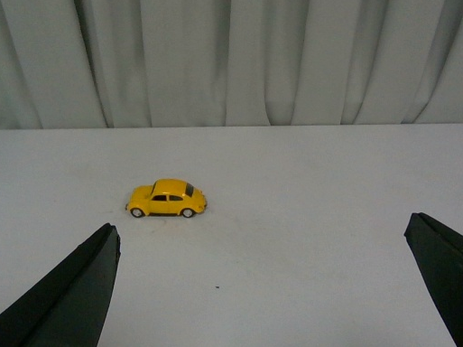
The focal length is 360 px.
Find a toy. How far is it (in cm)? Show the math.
Pixel: (171, 195)
Opposite edges: (130, 198), (205, 198)
Size in pixels = 205 - 130 = 75 px
Actual size ≈ 9.8 cm
Distance = focal length × actual size / size in pixels = 360 × 9.8 / 75 = 47.0 cm
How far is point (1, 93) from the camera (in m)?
0.616
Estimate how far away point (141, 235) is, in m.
0.456
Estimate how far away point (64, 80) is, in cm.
59.7
